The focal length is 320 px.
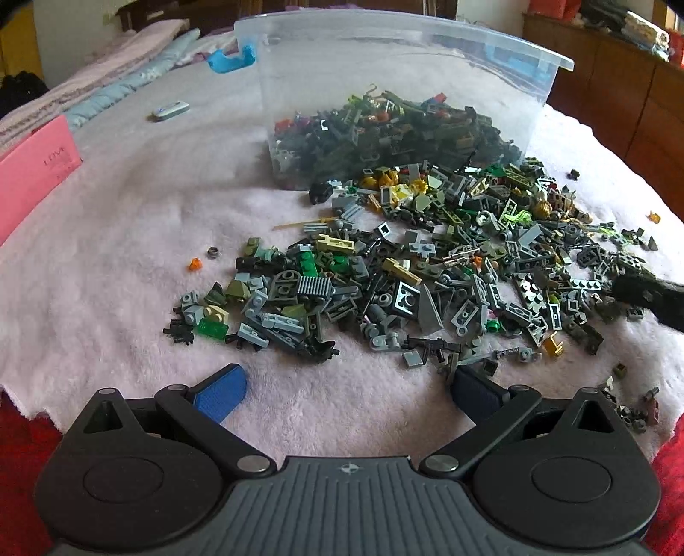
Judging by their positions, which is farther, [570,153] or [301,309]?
[570,153]

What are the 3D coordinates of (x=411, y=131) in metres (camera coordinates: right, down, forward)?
(0.048, -0.128, 0.228)

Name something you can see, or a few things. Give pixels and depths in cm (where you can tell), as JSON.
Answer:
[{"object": "pink blanket", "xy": [128, 223], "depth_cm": 22.4}, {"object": "clear plastic bin", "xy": [402, 81]}, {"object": "blue bin clip", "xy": [231, 58], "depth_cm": 18.3}, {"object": "pink box", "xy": [30, 171]}]

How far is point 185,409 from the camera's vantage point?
0.080m

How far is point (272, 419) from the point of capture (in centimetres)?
13.2

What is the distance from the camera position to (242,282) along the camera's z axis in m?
0.176

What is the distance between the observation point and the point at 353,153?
23.5 cm

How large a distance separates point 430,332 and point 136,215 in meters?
0.256

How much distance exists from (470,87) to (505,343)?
194 millimetres

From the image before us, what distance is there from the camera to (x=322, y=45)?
6.24 inches

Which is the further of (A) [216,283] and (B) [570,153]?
(B) [570,153]

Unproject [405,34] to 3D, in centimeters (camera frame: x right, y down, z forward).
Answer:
(3.6, -17.0, 15.7)

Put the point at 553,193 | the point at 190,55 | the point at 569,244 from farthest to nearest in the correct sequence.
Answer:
the point at 190,55
the point at 553,193
the point at 569,244

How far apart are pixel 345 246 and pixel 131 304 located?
0.467ft

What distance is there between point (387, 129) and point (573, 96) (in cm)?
171.3

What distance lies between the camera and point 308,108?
19.9cm

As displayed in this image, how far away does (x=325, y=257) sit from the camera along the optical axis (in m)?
0.190

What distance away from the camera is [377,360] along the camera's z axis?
15.3 cm
